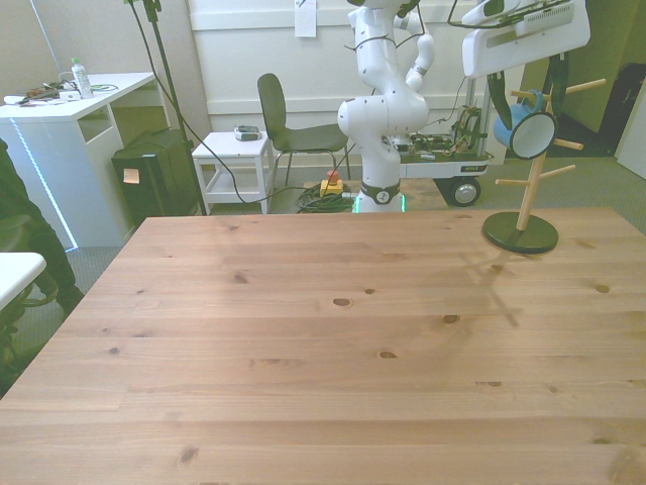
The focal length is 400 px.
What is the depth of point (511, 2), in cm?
60.3
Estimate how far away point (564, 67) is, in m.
0.66
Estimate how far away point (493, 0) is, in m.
0.60
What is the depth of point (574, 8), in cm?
62.5
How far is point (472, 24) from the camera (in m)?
0.64
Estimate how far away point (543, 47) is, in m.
0.64
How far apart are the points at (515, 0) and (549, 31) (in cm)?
8.4
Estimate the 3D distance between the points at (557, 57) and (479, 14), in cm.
15.7
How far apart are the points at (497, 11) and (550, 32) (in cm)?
10.2
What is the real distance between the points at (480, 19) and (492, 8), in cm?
2.1
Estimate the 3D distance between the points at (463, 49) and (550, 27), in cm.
13.3
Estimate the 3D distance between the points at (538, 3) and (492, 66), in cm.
10.3
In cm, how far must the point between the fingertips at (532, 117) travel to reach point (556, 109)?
4.0
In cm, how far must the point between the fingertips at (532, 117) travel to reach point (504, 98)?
6.8
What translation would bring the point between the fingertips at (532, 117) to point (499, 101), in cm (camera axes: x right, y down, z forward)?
-6.4, -2.3, -1.4
